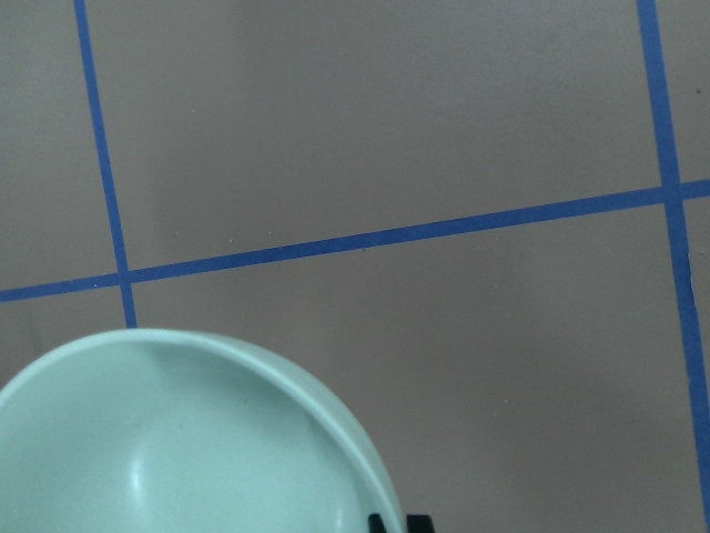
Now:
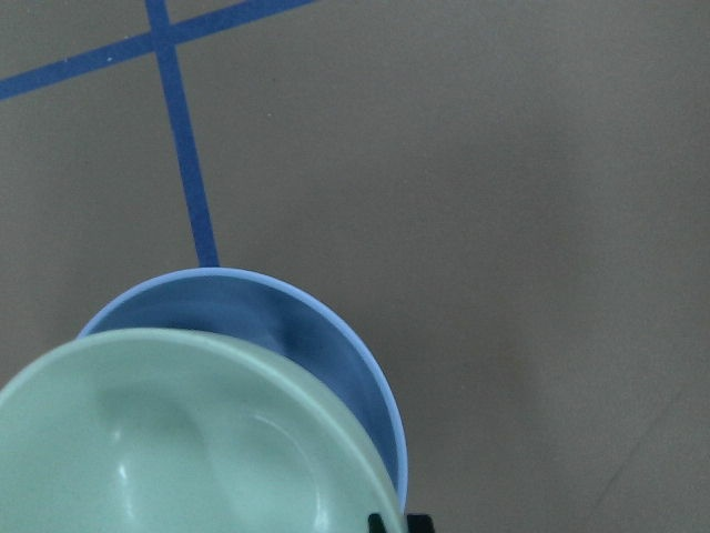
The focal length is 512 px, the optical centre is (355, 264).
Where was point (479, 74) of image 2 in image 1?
[295, 330]
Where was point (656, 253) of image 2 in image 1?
[381, 447]
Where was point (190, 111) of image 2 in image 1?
[141, 323]
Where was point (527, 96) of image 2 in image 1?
[320, 347]
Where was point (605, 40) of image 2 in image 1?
[363, 322]
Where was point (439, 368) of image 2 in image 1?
hidden
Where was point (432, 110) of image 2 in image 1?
[269, 346]
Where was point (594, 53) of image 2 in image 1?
[356, 329]
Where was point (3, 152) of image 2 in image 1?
[40, 328]
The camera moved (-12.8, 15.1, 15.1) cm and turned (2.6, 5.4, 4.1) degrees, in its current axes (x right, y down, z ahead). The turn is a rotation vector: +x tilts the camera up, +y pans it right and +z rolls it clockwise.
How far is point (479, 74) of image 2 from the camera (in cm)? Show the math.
In image 1: (295, 330)
Lens distortion: small
Without the rotation = (295, 330) rotated by (-2.6, -5.4, -4.1) degrees = (251, 361)
Parallax in y = 361 - 74 = 287 px
Pixels from centre = 361 - 264 = 97 px
Depth = (focal length * move down - pixels from centre * move ahead) / parallax = (512 * 15.1 - 97 * 15.1) / 287 = (7731.2 - 1464.7) / 287 = 6266.5 / 287 = 21.8 cm
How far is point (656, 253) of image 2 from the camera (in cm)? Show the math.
In image 1: (381, 447)
Lens distortion: small
Without the rotation = (381, 447) rotated by (-2.6, -5.4, -4.1) degrees = (347, 473)
Parallax in x = 347 - 656 = -309 px
Pixels from centre = 347 - 355 = -8 px
Depth = (focal length * move right - pixels from centre * move ahead) / parallax = (512 * (-12.8) - (-8) * 15.1) / (-309) = (-6553.6 - (-120.8)) / (-309) = -6432.8 / (-309) = 20.8 cm
